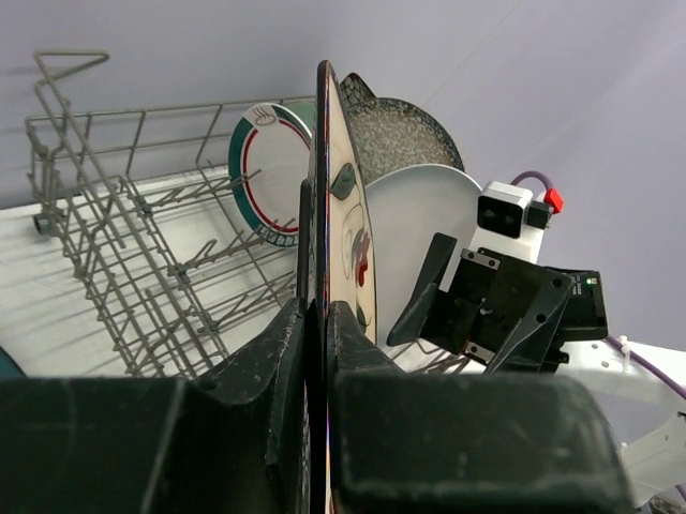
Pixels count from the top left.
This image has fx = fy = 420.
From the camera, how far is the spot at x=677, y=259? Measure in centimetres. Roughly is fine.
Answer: 76 cm
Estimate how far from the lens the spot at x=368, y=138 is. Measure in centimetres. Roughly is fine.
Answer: 62 cm
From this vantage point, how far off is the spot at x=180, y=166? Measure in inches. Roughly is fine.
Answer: 25 in
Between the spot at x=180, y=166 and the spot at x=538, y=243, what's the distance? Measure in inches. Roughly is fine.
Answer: 20 in
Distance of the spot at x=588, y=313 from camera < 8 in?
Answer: no
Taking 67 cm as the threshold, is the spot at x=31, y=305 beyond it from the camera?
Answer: no
